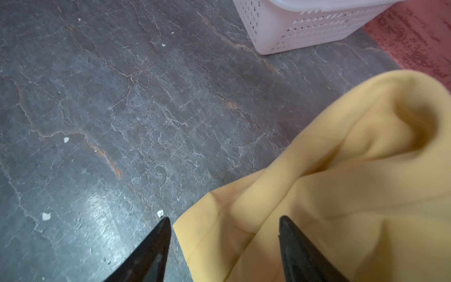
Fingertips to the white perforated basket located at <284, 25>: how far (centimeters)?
Approximately 22.7 centimetres.
